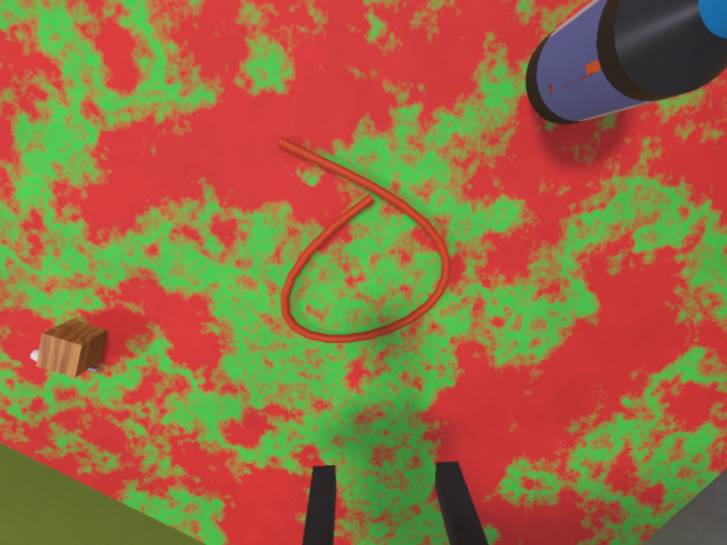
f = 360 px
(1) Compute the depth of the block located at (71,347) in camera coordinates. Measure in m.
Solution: Around 0.241 m.
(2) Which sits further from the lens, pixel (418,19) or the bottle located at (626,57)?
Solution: Pixel (418,19) is further.
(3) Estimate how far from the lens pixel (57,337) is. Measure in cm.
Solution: About 23.9 cm.
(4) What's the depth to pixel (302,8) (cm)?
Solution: Around 21.7 cm.
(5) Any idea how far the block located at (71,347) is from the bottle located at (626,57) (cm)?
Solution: I'd say 35.1 cm.
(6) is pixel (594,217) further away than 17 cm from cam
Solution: Yes.
